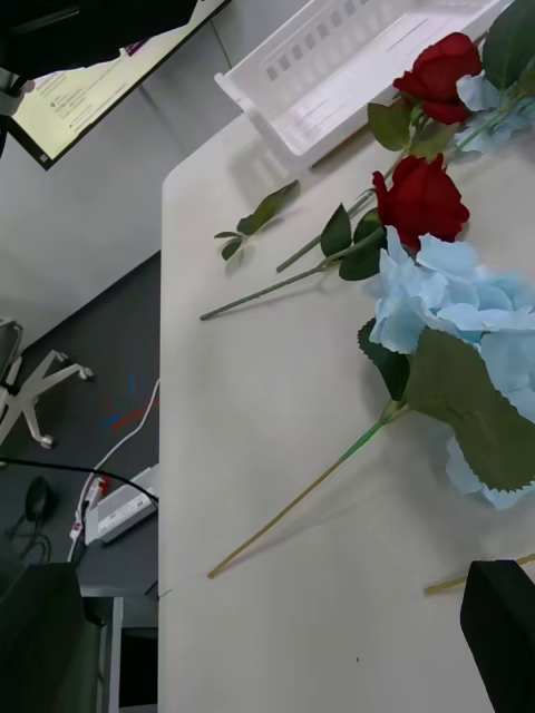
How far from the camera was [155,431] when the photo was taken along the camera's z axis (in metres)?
1.71

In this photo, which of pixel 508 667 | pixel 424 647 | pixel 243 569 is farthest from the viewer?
pixel 243 569

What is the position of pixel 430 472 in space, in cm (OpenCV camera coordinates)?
(10.8, 7.4, 27.9)

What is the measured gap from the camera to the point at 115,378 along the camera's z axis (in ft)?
6.98

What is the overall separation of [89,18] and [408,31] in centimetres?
62.7

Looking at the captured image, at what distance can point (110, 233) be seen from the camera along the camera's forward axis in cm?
248.7

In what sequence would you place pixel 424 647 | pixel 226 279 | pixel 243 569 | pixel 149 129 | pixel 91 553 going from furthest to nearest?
pixel 149 129, pixel 91 553, pixel 226 279, pixel 243 569, pixel 424 647

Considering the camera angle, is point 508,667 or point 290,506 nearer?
point 508,667

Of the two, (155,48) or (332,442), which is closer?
(332,442)

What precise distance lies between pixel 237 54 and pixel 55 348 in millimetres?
1950

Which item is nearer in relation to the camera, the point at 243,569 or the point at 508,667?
the point at 508,667

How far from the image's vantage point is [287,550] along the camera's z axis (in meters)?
0.30

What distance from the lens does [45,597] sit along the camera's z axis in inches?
3.33

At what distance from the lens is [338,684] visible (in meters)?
0.24

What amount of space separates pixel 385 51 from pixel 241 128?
304mm

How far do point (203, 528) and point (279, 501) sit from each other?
0.238 ft

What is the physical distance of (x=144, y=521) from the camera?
1.45 meters

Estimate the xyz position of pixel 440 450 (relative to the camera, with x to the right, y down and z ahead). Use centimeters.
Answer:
(11.7, 6.0, 28.5)

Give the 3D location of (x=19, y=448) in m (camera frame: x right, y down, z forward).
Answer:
(-1.264, 0.472, 2.269)

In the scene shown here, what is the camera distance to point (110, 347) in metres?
2.33

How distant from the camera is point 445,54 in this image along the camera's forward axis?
0.44m

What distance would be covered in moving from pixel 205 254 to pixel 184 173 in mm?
367

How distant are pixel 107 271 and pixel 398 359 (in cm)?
263.3
